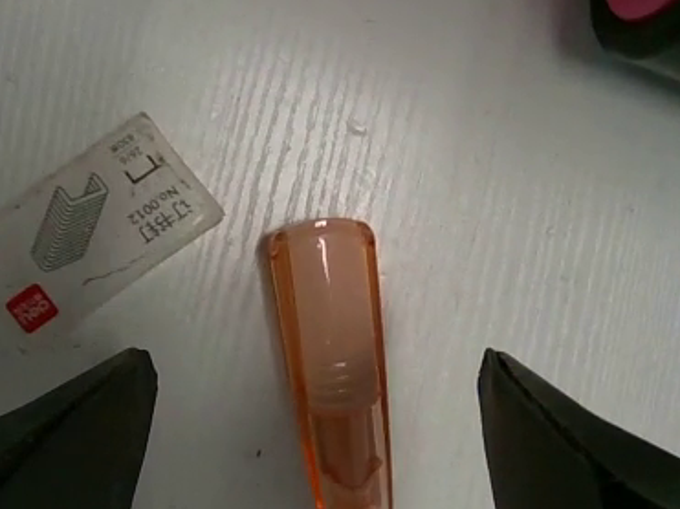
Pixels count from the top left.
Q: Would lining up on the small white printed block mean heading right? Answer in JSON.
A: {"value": false}
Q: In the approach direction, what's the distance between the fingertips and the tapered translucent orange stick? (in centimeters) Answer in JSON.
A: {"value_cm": 1.4}
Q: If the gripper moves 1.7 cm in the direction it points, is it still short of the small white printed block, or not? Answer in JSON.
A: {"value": true}
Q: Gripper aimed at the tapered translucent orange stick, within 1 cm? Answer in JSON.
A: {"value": false}
